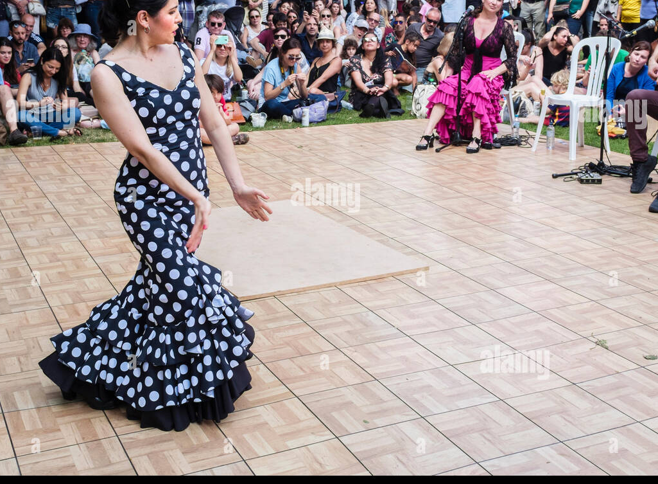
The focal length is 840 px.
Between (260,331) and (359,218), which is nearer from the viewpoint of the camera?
(260,331)

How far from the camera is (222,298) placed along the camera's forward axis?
3.06 meters

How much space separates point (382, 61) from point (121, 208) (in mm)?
7411

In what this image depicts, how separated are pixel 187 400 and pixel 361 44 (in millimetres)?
7889

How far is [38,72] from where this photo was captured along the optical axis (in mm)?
8339

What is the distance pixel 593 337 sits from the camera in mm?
3876

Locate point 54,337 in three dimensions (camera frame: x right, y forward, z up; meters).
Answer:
(-1.03, 3.16, -0.36)

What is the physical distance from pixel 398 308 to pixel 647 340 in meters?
1.17

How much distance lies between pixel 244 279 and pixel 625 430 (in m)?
2.14

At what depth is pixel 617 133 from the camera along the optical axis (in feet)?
27.7

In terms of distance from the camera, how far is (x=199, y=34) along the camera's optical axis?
978 centimetres

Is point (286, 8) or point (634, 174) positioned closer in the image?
point (634, 174)

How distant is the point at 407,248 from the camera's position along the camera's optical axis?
5.14m

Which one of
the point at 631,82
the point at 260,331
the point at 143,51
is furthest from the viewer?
the point at 631,82

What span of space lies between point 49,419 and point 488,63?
5798mm

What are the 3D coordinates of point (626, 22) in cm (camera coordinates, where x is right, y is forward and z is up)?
(395, 1111, 291)

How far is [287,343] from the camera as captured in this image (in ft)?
12.4

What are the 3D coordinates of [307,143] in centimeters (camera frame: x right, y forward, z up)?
(-21, 826, 97)

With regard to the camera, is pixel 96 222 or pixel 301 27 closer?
pixel 96 222

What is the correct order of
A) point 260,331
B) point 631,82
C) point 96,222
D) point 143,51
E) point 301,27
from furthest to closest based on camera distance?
point 301,27, point 631,82, point 96,222, point 260,331, point 143,51

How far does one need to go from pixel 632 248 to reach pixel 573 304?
114cm

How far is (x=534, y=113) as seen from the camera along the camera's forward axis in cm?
912

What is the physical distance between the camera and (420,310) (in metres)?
4.19
